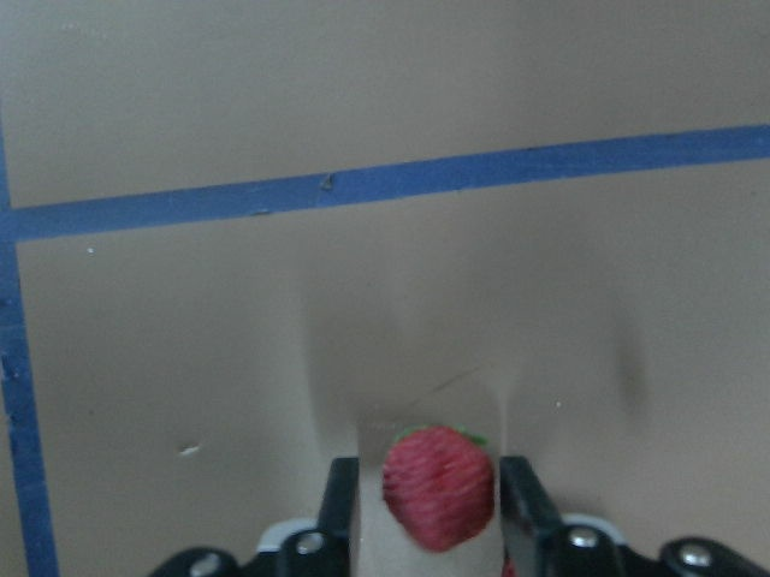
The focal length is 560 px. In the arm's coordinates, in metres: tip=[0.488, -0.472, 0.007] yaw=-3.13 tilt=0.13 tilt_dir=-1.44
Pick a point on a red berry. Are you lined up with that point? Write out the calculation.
Red berry: pixel (437, 474)
Going straight down, the gripper lands at: (429, 491)
Error right in the picture ≈ 0.001 m
Error up in the picture ≈ 0.010 m
Picture right, in the arm's axes = (cos(yaw), sin(yaw)) = (cos(-3.13), sin(-3.13)) = (-1.000, -0.012)
Picture up, in the arm's axes = (-sin(yaw), cos(yaw)) = (0.012, -1.000)
Move = error right × picture right + error up × picture up = 0.001 × (-1.000, -0.012) + 0.010 × (0.012, -1.000) = (-0.001, -0.010) m
Target = tip + move = (0.488, -0.472) + (-0.001, -0.010) = (0.487, -0.482) m
Length of the move = √((-0.001)² + (-0.010)²) = 0.010 m
Lined up (within 0.02 m)? 0.010 < 0.02, so yes
